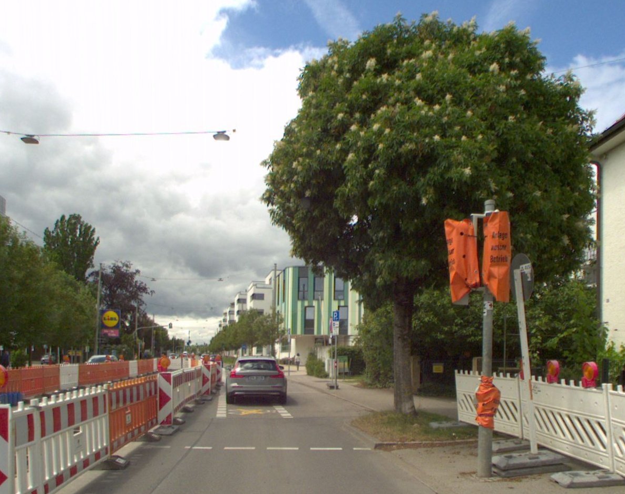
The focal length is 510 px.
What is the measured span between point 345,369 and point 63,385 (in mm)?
16572

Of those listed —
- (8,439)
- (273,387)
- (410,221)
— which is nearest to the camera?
(8,439)

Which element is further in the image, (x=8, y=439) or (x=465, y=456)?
(x=465, y=456)

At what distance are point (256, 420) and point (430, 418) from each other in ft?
12.5

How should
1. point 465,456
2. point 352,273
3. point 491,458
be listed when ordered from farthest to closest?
point 352,273 → point 465,456 → point 491,458

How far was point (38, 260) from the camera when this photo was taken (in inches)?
1271

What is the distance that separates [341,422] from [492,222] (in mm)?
5748

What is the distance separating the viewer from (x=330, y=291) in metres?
57.9

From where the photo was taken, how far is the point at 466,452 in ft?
24.0

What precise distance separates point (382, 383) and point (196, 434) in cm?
1344

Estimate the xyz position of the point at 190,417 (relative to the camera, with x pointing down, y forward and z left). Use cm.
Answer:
(398, 1157, 293)

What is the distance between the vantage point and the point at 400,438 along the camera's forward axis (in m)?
8.25

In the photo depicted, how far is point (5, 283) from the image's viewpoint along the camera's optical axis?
2531 centimetres

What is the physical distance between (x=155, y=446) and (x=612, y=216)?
13.6 metres

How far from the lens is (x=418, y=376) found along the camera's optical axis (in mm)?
21431

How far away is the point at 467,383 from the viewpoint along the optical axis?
9414 mm

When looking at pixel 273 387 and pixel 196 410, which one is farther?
pixel 273 387

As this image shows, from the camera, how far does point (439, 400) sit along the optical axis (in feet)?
51.9

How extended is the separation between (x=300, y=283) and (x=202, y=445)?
167ft

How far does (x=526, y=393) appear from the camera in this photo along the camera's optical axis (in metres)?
7.55

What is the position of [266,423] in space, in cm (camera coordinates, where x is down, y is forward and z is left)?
(380, 1074, 102)

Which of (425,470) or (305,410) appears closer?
(425,470)

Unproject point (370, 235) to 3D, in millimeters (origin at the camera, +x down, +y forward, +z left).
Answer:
(-149, 8807, -937)
